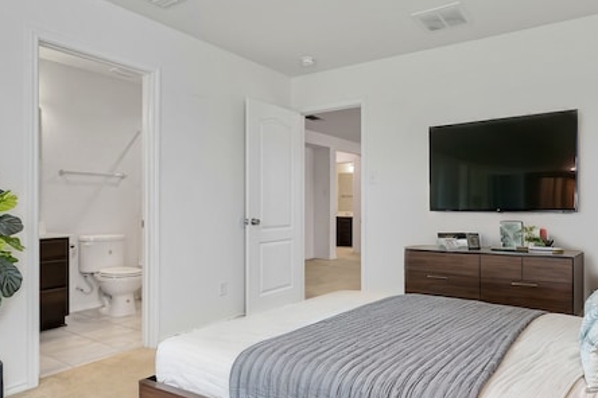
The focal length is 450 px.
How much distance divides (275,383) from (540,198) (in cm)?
289

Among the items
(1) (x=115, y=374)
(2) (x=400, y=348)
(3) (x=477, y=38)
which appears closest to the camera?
(2) (x=400, y=348)

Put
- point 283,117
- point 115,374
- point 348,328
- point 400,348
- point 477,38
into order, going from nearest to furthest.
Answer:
point 400,348 → point 348,328 → point 115,374 → point 477,38 → point 283,117

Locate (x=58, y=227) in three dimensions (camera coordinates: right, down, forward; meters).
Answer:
(-2.43, 0.30, 4.82)

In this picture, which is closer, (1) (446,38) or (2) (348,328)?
(2) (348,328)

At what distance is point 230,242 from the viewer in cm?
434

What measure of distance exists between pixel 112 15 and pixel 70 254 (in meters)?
2.51

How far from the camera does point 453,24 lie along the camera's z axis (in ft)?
11.8

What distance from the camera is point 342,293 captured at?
9.34 ft

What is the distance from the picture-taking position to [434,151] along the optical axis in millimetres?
4098

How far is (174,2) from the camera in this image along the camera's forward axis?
3.39 metres

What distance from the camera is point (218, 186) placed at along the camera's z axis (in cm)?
424

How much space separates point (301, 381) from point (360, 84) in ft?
11.9

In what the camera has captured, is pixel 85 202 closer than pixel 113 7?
No

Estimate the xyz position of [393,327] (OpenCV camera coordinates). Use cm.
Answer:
(43, 58, 199)

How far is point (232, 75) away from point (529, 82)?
2.67 m

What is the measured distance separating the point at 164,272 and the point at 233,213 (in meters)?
0.91

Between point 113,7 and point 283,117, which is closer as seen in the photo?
point 113,7

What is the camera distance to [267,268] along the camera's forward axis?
178 inches

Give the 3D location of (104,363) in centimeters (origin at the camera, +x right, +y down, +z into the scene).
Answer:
(-137, 117, 329)

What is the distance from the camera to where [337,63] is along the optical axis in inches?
182

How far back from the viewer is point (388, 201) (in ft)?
14.4

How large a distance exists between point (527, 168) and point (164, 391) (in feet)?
10.4
